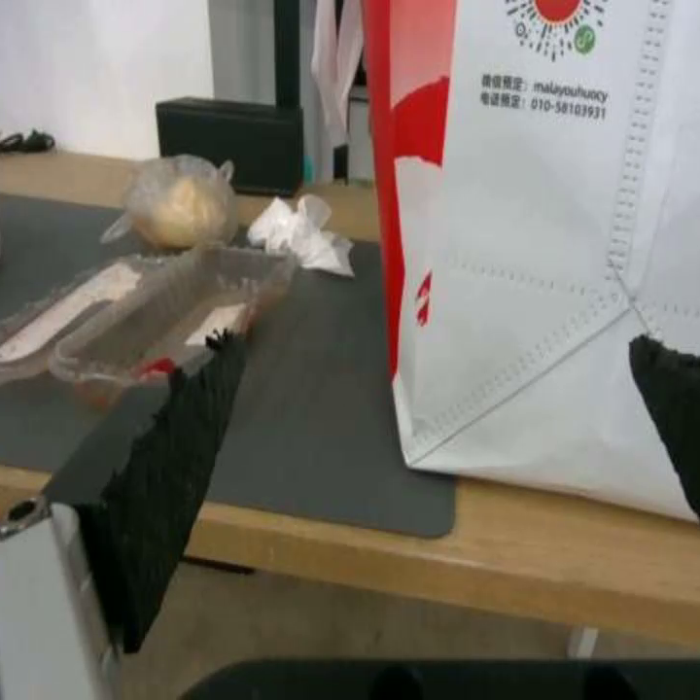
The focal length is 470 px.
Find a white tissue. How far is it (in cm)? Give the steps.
Location: (280, 229)
Edges: (263, 211), (349, 248)
Size in the image = sqrt((349 - 263)^2 + (248 - 211)^2) = 94 px
True size: about 10.5 cm
Distance = focal length * true size / size in the image = 470 * 10.5 / 94 = 52.5 cm
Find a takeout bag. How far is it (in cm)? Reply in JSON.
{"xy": [604, 171], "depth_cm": 22.2}
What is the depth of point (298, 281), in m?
0.48
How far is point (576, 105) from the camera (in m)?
0.22
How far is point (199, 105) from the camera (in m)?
0.72
